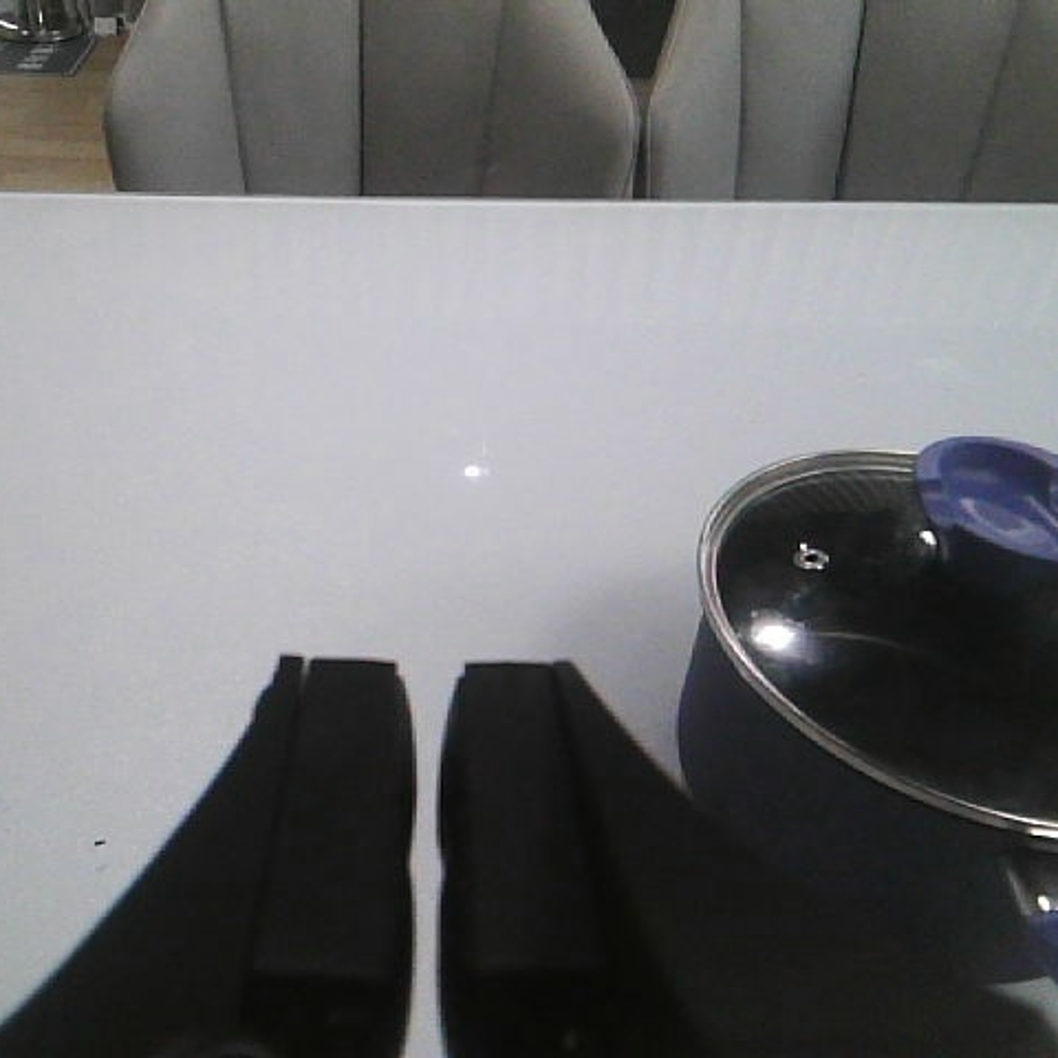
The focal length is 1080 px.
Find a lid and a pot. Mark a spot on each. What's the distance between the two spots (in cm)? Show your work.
Lid: pixel (926, 607), depth ≈ 33.6 cm
Pot: pixel (838, 585), depth ≈ 35.1 cm
Offset in the image plane ≈ 2.2 cm
Depth offset = 35.1 - 33.6 = 1.5 cm
Straight-line distance = √(offset in the image plane² + depth offset²) = √(2.2² + 1.5²) = 2.7 cm
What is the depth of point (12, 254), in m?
0.730
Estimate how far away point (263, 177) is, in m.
1.069
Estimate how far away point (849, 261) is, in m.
0.784
